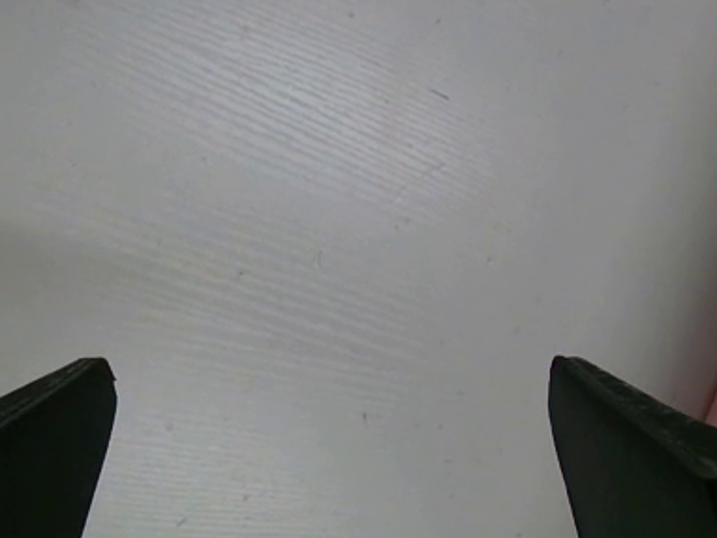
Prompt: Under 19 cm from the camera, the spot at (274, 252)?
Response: No.

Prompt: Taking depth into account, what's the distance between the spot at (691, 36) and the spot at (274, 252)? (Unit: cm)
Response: 24.0 cm.

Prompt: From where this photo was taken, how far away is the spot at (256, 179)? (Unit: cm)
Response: 28.8 cm.

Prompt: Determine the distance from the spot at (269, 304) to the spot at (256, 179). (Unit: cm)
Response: 5.2 cm.

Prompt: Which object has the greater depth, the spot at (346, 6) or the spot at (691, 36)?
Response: The spot at (691, 36).

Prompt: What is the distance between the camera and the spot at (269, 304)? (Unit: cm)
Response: 30.2 cm.

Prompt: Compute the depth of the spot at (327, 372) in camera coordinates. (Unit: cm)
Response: 32.1 cm.

